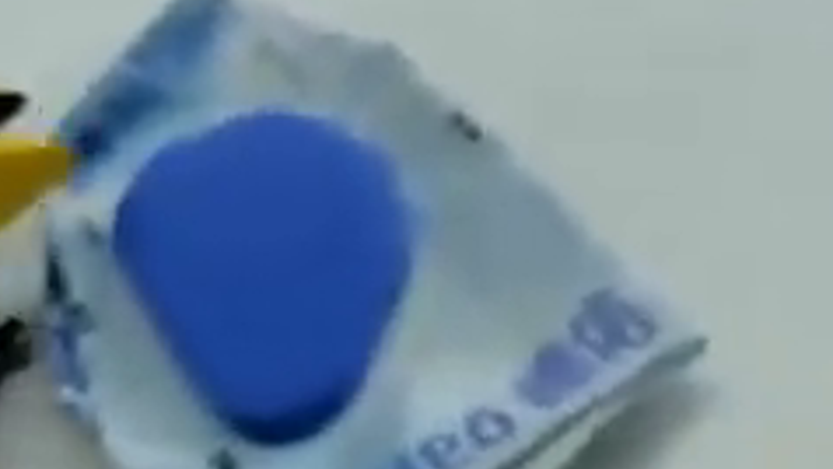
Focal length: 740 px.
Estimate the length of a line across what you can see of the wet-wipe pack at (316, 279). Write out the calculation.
Actual size: about 12.2 cm
Edge pixels: (111, 456), (485, 134)
Size in pixels = sqrt((485 - 111)^2 + (456 - 134)^2) = 494 px
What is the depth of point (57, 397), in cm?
20.4
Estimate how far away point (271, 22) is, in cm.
24.0
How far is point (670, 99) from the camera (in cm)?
18.1
